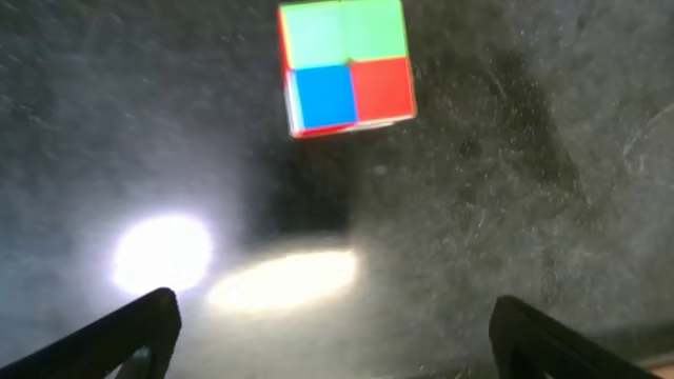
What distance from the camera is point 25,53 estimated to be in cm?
16.7

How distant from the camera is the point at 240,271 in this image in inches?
7.47

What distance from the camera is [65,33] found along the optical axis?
6.63 inches

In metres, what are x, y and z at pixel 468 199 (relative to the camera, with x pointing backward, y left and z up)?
(-0.206, -0.079, -0.004)

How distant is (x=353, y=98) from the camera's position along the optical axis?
0.468 ft

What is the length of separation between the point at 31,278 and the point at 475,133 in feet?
0.83

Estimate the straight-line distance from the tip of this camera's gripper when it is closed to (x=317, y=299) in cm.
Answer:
10.3

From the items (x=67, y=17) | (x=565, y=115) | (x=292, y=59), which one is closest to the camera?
(x=292, y=59)

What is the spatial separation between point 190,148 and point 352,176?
0.289ft

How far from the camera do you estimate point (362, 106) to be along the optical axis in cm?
14.4

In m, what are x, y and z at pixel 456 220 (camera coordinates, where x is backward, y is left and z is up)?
(-0.206, -0.072, -0.017)

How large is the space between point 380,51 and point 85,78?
146 mm

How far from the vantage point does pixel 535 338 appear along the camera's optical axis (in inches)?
3.02

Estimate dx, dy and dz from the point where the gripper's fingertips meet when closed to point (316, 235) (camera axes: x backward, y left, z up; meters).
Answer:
(-0.095, 0.011, 0.007)

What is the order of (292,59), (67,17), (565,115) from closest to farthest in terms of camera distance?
(292,59) < (67,17) < (565,115)

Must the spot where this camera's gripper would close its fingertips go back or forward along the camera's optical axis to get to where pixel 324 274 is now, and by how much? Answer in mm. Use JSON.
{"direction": "forward", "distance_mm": 97}

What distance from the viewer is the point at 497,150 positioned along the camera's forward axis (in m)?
0.21

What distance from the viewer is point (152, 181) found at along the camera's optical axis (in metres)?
0.18

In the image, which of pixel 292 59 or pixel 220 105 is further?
pixel 220 105

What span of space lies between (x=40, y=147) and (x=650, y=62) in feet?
1.16

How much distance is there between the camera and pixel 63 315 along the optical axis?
0.18m

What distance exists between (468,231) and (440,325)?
0.198 ft

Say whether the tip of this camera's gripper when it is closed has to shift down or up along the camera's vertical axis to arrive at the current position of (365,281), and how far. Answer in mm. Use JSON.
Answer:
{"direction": "down", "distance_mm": 21}

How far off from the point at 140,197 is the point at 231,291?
0.07 metres

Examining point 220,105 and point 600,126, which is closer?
point 220,105

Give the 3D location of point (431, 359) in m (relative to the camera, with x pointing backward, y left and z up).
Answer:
(-0.210, -0.059, -0.102)

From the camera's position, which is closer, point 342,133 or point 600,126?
point 342,133
